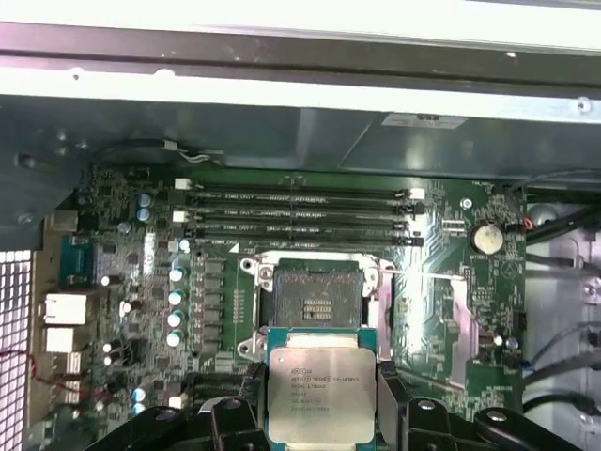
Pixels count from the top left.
Depth to the green motherboard at (123, 272), please. (in m) Reply in plain English. Answer: Close to 0.243m.
Depth to the spot at (96, 174), please. (in m) Reply in plain English. Answer: I'd estimate 0.244m.
Is it the empty black-framed socket at (317, 298) or the cpu at (319, 380) that's farther from the camera? Reply in plain English. Answer: Farther: the empty black-framed socket
does the spot at (52, 136) exceed 0.1m in distance from the camera Answer: yes
Please report the distance between the lens and the spot at (327, 326). (in m) Reply in plain English. Answer: Approximately 0.244m.
Of the spot at (486, 324) and the spot at (17, 374), which sits deeper in the scene? Reply in plain English. Answer: The spot at (486, 324), I'd say.
